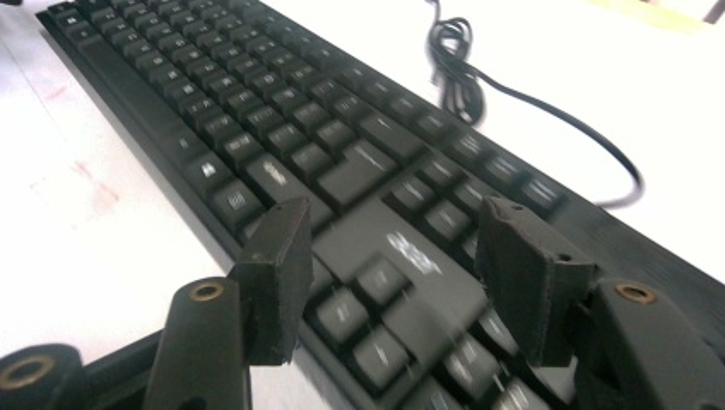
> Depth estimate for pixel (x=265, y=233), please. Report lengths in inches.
Roughly 3 inches.
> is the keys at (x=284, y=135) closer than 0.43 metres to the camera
yep
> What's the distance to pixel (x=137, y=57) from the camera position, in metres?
That's 0.22 metres.
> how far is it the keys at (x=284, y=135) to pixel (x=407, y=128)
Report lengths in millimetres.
62 millimetres
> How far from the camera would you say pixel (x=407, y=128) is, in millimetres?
It's 190 millimetres away.
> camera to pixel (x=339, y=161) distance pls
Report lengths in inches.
Maybe 7 inches.
